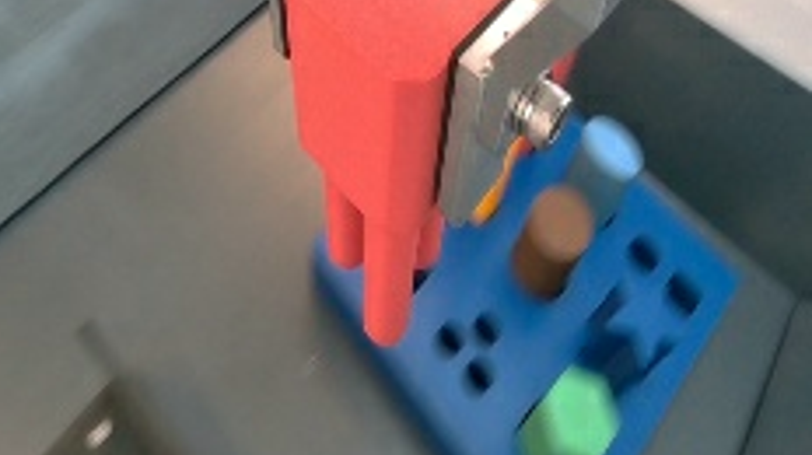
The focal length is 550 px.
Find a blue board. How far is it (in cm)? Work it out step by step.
Position in the image: (477, 355)
Endpoints: (420, 425), (694, 232)
Size in the image = sqrt((694 - 420)^2 + (425 - 232)^2) = 335 px
Real size: about 24.2 cm
Distance from the camera = focal length * real size / size in the image = 550 * 24.2 / 335 = 39.7 cm
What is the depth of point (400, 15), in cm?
11.4
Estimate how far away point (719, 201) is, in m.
0.463
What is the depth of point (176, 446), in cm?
38.8
